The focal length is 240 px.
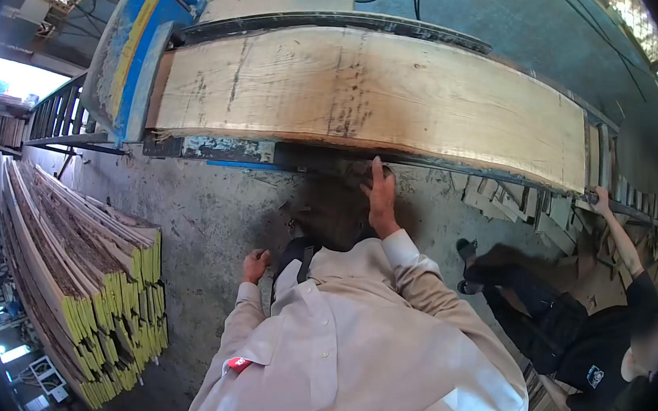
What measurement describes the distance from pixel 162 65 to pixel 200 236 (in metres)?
1.270

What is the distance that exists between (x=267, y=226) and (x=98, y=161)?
2.126 meters

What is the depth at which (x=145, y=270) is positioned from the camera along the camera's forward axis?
1344mm

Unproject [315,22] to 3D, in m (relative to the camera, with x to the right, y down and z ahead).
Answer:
(-0.033, -0.482, 0.507)

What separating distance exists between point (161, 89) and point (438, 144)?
83.1 cm

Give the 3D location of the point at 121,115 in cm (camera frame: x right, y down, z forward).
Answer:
(-55.2, -23.6, 43.6)

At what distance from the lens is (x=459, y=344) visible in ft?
0.752

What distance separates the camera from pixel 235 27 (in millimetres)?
536

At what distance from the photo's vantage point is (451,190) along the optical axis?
53.99 inches

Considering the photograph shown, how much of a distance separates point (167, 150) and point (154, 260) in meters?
1.306

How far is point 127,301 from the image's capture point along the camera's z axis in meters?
1.107

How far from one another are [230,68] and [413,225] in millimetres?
1279

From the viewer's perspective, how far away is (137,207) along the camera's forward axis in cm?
162.1

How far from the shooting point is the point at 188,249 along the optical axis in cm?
160.8

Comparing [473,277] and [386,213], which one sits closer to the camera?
[386,213]

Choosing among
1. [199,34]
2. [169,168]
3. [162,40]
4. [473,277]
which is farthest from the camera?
[169,168]

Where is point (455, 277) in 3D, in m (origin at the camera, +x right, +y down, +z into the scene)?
(0.827, 0.472, 1.387)

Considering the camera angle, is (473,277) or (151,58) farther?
(473,277)

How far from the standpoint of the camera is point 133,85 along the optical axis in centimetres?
44.7

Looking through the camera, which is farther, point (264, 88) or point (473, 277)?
point (473, 277)

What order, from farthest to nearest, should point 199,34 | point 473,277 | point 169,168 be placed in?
point 169,168, point 473,277, point 199,34

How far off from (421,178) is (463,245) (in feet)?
1.746

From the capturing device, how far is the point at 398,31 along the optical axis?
0.497 m
